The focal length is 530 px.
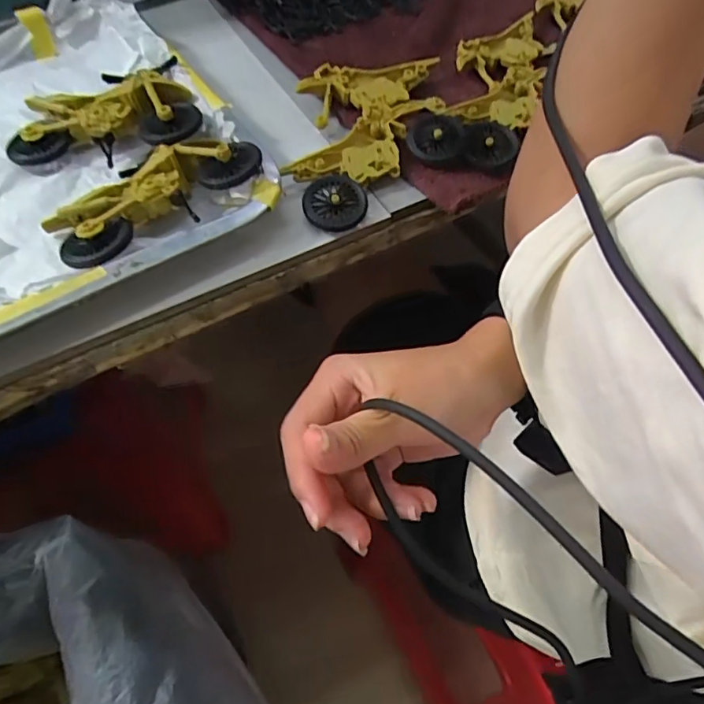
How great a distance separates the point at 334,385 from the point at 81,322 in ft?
0.434

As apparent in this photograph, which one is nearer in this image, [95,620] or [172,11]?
[95,620]

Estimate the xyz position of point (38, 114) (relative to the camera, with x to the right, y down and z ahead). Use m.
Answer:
(-0.208, -0.158, 0.357)

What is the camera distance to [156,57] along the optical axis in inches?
14.15

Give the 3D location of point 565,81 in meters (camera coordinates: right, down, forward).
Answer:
(0.095, -0.121, 0.237)

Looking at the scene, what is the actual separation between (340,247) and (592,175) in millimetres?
154

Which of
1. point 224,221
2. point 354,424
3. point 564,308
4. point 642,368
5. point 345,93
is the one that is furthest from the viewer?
point 345,93

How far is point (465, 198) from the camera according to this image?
1.088 ft

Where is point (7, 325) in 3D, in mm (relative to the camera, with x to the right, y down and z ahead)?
(-160, -12, 251)

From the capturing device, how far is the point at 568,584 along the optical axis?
0.329 metres

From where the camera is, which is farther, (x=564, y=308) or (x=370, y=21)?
(x=370, y=21)

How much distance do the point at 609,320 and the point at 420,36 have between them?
1.113ft

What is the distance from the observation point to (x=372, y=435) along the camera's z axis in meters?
0.230

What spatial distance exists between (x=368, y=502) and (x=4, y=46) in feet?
1.334

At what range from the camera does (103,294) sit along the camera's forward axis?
26.8 centimetres

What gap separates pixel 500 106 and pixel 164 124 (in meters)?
0.221

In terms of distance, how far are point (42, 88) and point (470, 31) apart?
33.0cm

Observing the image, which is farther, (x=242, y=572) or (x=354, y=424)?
(x=242, y=572)

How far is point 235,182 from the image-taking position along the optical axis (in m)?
0.298

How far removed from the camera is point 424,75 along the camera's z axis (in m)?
0.384

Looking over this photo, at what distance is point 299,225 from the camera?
31.9 centimetres

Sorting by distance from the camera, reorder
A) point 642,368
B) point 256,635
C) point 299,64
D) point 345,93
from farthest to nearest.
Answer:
point 256,635 → point 299,64 → point 345,93 → point 642,368

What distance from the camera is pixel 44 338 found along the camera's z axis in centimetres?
26.6
